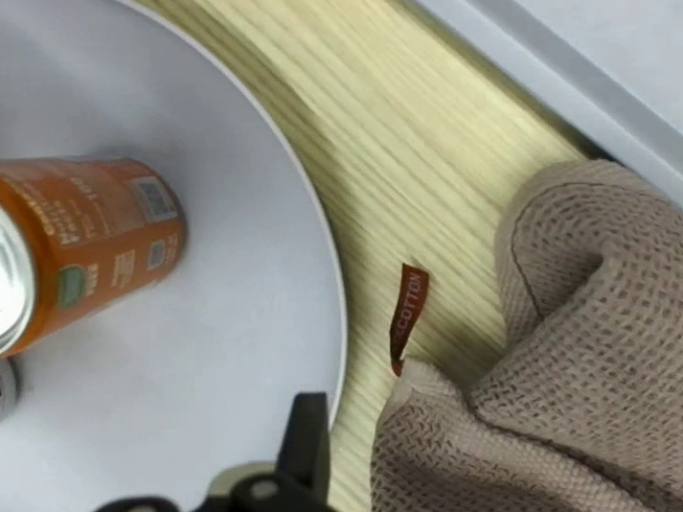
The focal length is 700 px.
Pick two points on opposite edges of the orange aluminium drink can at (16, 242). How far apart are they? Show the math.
True size ~ 5.7 cm
Edge pixels: (13, 160), (20, 351)
Apparent size = sqrt((20 - 13)**2 + (351 - 160)**2) = 191 px
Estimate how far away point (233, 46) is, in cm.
26.7
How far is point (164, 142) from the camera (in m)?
0.278
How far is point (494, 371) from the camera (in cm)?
25.6
